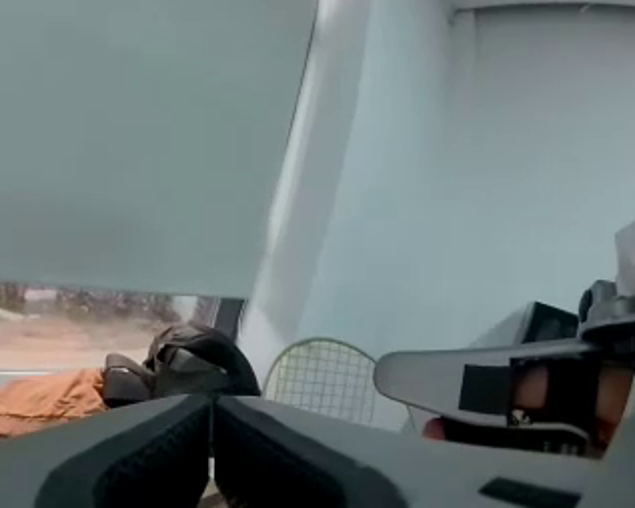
[request] Checking: how far is the surface at 137,145 from my camera right now?
Options: 41.3 in | 22.9 in
[reply] 22.9 in
[request] Quick one: the surface at 301,75 or the surface at 403,319, which is farther out from the camera?
Options: the surface at 403,319 | the surface at 301,75
[reply] the surface at 403,319
[request] i need the depth for the surface at 217,317
Options: 72.1 in | 124.2 in | 41.8 in | 214.1 in
[reply] 41.8 in
[request] Tell me the distance between the surface at 65,85 and the surface at 173,21.
Options: 6.6 in | 24.7 in | 12.8 in
[reply] 12.8 in
[request] So how far away from us is the surface at 65,85 in this picture?
Options: 27.5 in | 16.4 in | 5.8 in | 9.8 in
[reply] 16.4 in
[request] How far is the surface at 301,75 away from the surface at 217,317?
Options: 9.6 in | 4.9 in | 18.7 in | 36.4 in
[reply] 36.4 in
